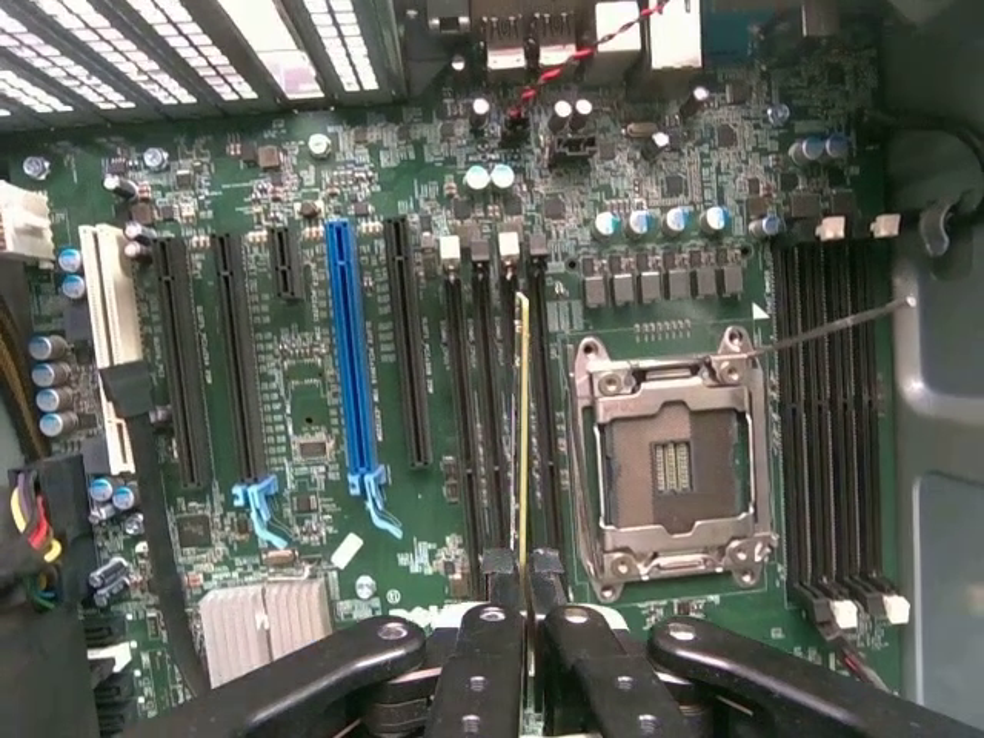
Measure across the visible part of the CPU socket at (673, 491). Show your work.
Actual span ≈ 8.5 cm
Edge pixels: (662, 359), (680, 575)
Apparent span = √((680 − 662)² + (575 − 359)²) = 217 px
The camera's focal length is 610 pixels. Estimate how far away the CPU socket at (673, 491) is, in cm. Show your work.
Distance = focal length × actual span / apparent span = 610 × 8.5 / 217 = 23.9 cm
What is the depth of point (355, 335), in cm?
21.7
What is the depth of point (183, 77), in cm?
18.6
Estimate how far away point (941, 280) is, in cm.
21.8
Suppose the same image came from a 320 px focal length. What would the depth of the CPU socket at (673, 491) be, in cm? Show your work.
Distance = focal length × actual span / apparent span = 320 × 8.5 / 217 = 12.5 cm
